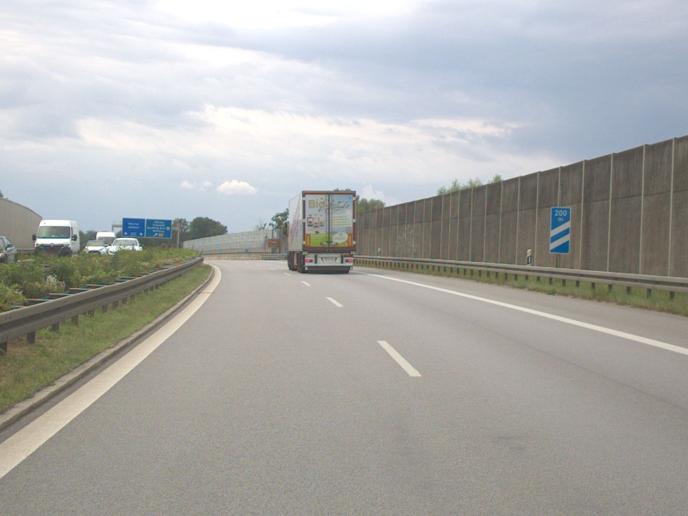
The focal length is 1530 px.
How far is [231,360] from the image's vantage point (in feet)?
63.1

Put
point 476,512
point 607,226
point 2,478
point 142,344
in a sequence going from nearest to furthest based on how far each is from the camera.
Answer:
point 476,512 → point 2,478 → point 142,344 → point 607,226

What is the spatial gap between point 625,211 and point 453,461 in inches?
1584

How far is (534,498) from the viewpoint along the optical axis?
9.08 m

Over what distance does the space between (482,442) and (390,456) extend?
1001 mm

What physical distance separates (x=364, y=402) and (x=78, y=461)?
4.58m

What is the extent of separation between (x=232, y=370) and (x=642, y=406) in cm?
550

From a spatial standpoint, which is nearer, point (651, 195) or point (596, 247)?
point (651, 195)

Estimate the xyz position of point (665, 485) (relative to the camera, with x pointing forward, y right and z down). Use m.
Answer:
(9.51, 1.99, 1.40)

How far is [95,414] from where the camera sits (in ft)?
43.5

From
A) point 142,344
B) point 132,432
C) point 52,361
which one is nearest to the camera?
point 132,432

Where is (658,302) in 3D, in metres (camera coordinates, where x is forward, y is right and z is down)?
(35.05, 7.17, 1.00)

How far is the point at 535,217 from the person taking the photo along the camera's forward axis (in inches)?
2471

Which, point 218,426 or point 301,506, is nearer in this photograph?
point 301,506

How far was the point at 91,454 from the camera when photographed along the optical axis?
10.8 metres

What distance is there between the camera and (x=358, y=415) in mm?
13368

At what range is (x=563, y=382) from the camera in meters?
16.4

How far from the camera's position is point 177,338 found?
23.4 meters

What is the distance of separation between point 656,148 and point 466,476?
3503 centimetres

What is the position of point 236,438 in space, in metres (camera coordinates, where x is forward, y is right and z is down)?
(11.70, -0.82, 1.37)

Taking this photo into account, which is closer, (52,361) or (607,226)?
(52,361)

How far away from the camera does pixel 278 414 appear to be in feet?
43.7

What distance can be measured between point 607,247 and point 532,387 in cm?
3429
